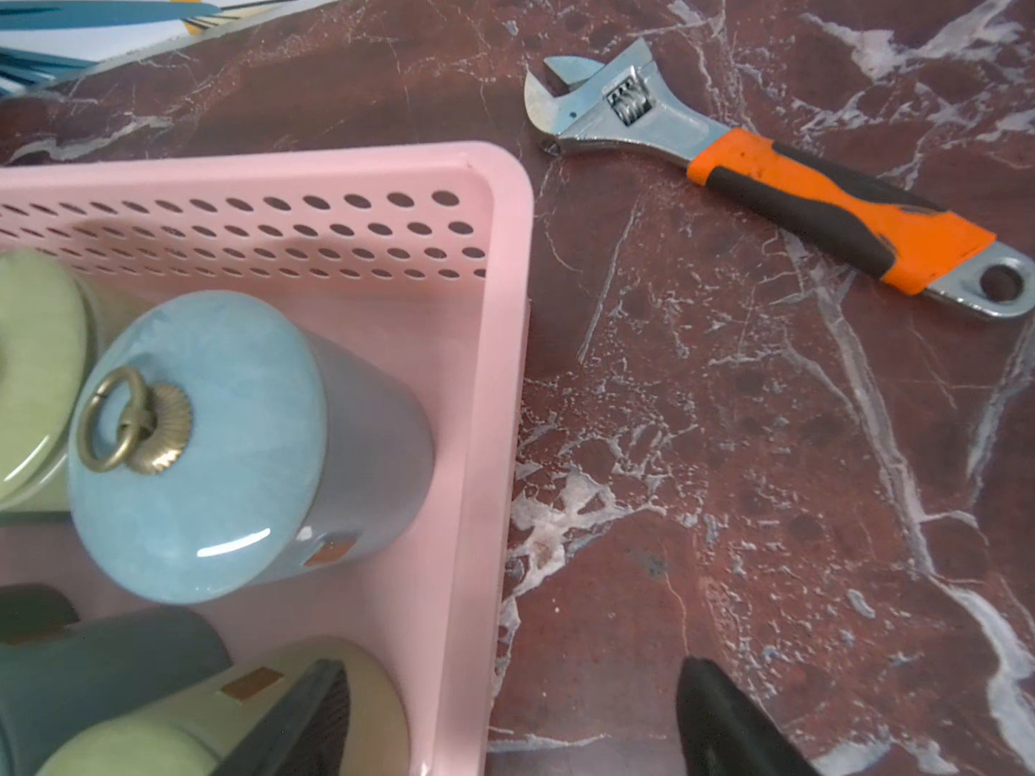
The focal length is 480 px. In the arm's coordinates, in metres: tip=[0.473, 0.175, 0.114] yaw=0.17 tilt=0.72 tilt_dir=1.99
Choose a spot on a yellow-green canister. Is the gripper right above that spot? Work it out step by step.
Yellow-green canister: at (133, 774)
Going straight down, the gripper lands at: (561, 610)
Gap right in the image ≈ -0.090 m
Gap up in the image ≈ -0.025 m
Image right, in the arm's axes = (cos(yaw), sin(yaw)) = (cos(0.17), sin(0.17)) = (0.986, 0.169)
Image up, in the arm's axes = (-sin(yaw), cos(yaw)) = (-0.169, 0.986)
Move = gap right × image right + gap up × image up = -0.090 × (0.986, 0.169) + (-0.025) × (-0.169, 0.986) = (-0.085, -0.040) m
Goal = tip + move = (0.473, 0.175) + (-0.085, -0.040) = (0.388, 0.135) m
Distance to move = √((-0.085)² + (-0.040)²) = 0.094 m
Lined up (within 0.02 m)? 0.094 ≥ 0.02, so no
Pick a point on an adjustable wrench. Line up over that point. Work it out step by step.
Adjustable wrench: at (800, 194)
Going straight down, the gripper lands at: (561, 610)
Gap right in the image ≈ 0.092 m
Gap up in the image ≈ 0.141 m
Image right, in the arm's axes = (cos(yaw), sin(yaw)) = (cos(0.17), sin(0.17)) = (0.986, 0.169)
Image up, in the arm's axes = (-sin(yaw), cos(yaw)) = (-0.169, 0.986)
Move = gap right × image right + gap up × image up = 0.092 × (0.986, 0.169) + 0.141 × (-0.169, 0.986) = (0.067, 0.155) m
Goal = tip + move = (0.473, 0.175) + (0.067, 0.155) = (0.540, 0.330) m
Distance to move = √(0.067² + 0.155²) = 0.169 m
Lined up before moving (within 0.02 m)? 0.169 ≥ 0.02, so no
